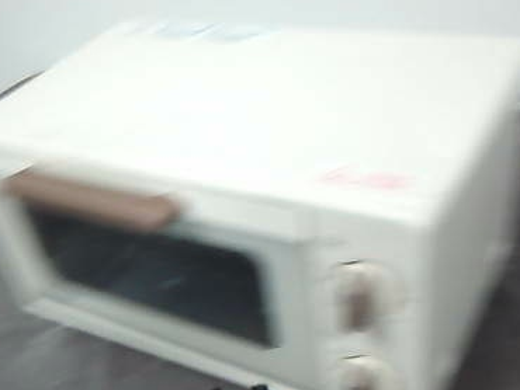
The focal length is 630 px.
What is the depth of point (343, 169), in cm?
33.7
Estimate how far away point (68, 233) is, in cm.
49.7
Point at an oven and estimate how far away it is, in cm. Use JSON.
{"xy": [253, 216], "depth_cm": 34.8}
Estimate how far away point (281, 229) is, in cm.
34.3
